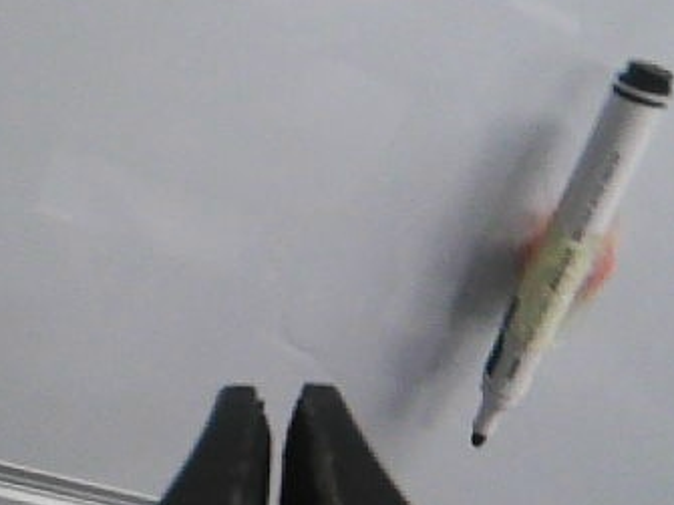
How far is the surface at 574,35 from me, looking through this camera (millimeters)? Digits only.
268
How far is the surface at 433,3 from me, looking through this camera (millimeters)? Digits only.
257
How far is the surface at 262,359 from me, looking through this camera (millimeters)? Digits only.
314
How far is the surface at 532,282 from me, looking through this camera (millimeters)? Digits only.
298
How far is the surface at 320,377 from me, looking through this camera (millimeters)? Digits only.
322
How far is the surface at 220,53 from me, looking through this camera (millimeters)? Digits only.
256
